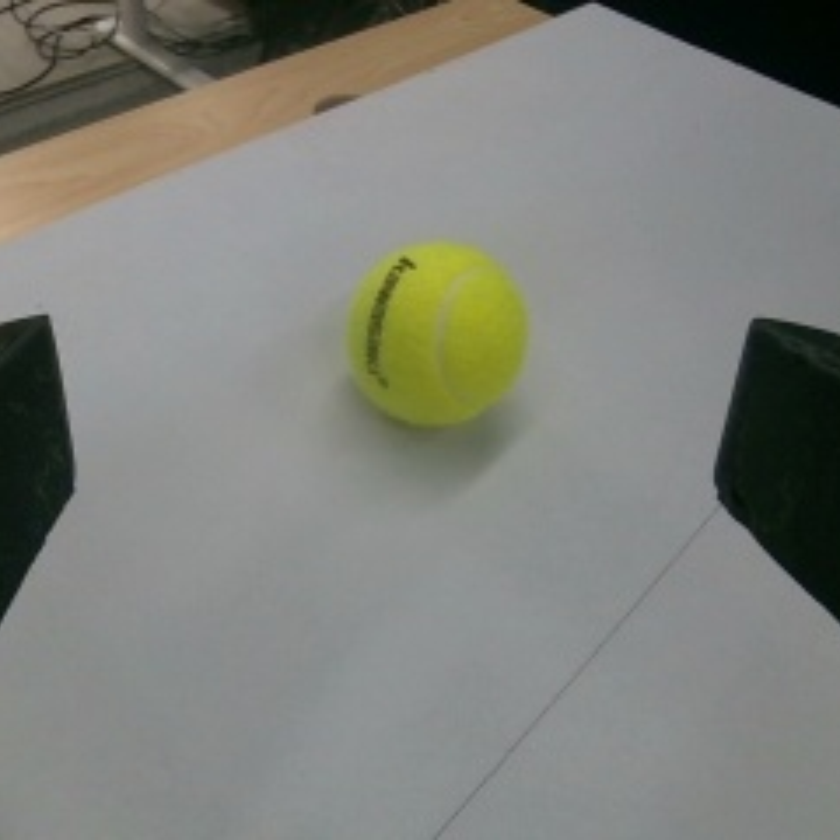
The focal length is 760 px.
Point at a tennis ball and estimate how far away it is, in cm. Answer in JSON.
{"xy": [435, 327], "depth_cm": 24.9}
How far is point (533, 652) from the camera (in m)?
0.233
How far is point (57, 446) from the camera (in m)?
0.093
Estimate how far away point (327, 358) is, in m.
0.311
